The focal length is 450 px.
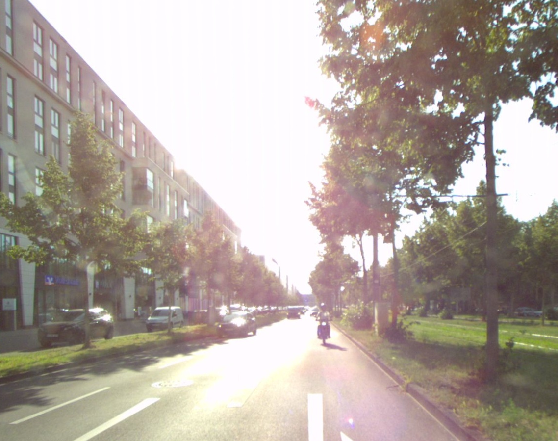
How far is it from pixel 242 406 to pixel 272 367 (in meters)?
4.62

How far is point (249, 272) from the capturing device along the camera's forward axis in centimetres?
4838

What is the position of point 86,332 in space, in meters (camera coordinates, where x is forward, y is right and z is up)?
(17.64, -7.51, -4.43)

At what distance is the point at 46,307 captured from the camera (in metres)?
37.3

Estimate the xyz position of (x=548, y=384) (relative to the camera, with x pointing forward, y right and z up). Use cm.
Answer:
(763, 512, -303)

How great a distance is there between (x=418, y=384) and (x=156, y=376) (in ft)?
22.4

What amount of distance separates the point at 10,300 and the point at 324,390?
3083 cm

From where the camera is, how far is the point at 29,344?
2261 centimetres

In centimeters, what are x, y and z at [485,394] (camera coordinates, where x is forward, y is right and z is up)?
(742, 378, -311)

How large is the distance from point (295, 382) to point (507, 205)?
31516 millimetres

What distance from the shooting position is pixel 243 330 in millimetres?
25416

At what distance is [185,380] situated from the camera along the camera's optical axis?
10.2 m

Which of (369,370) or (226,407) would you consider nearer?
(226,407)

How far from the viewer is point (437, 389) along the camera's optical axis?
7073 mm

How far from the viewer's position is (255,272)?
57.0m

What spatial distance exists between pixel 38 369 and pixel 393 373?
9.92 meters

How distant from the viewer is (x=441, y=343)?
17.4 meters

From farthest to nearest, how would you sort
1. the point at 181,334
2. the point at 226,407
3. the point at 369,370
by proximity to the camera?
1. the point at 181,334
2. the point at 369,370
3. the point at 226,407

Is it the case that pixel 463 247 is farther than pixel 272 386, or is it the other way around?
pixel 463 247

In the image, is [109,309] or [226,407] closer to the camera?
[226,407]

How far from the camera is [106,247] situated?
703 inches

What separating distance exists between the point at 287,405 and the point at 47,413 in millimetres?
4215

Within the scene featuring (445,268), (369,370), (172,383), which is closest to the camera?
(172,383)
